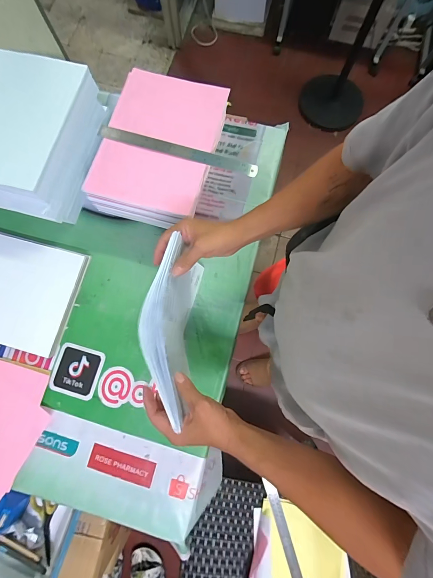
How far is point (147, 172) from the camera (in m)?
0.579
